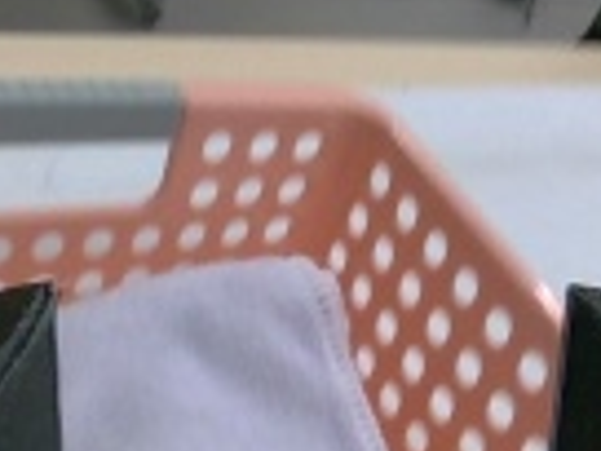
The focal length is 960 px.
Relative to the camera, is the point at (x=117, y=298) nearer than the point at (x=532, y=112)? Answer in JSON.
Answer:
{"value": true}
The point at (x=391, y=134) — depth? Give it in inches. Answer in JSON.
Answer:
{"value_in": 11.3}
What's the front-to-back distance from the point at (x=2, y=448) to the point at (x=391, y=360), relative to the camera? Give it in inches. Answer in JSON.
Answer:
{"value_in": 8.2}
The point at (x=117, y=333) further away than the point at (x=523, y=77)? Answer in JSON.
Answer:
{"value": false}
